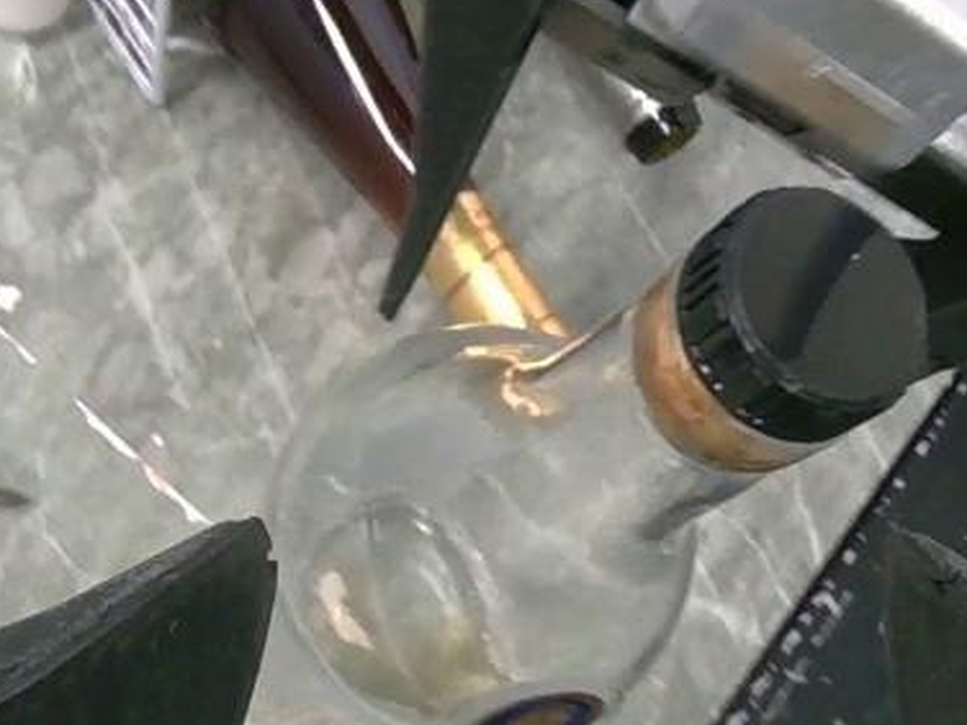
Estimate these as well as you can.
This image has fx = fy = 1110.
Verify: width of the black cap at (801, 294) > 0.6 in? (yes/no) yes
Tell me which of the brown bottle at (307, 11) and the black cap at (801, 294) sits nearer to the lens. black cap
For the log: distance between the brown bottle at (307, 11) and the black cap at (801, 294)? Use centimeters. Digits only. 26
